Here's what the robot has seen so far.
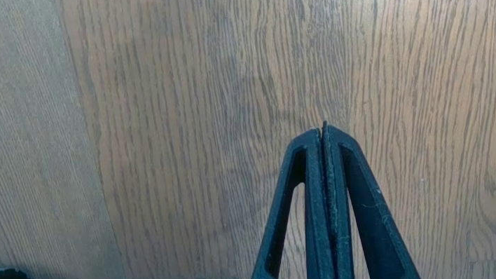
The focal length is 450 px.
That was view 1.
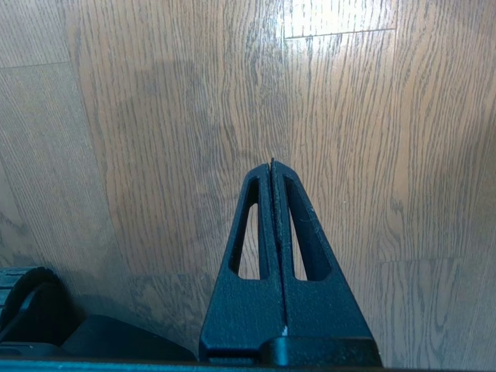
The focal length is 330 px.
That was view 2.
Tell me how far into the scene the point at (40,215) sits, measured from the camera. Approximately 46.4 cm
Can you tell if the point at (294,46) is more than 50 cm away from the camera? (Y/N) N
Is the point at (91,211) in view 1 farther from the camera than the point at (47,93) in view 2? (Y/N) Y
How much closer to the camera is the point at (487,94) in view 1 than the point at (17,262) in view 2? 9.5 cm
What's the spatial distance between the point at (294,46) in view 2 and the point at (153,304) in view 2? Approximately 42.1 cm
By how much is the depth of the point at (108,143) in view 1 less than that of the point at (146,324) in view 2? 7.7 cm
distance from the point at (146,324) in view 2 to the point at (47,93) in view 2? Approximately 36.8 cm
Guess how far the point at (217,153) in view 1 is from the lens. Approximately 44.5 cm
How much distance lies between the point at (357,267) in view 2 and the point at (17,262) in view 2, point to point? Approximately 50.7 cm
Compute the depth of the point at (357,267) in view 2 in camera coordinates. Approximately 48.8 cm
